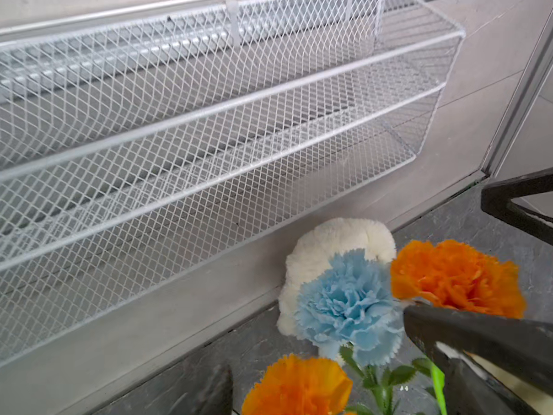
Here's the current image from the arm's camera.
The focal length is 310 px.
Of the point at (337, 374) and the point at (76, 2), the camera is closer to the point at (337, 374).
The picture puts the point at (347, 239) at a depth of 35.5cm.
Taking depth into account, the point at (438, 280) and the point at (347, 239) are 20.7cm apart.
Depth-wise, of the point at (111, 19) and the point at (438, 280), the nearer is the point at (438, 280).
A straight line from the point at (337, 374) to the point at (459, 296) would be 7.0cm long.
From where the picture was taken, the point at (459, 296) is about 13.8cm away.
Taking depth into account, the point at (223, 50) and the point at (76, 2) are 9.8cm apart.
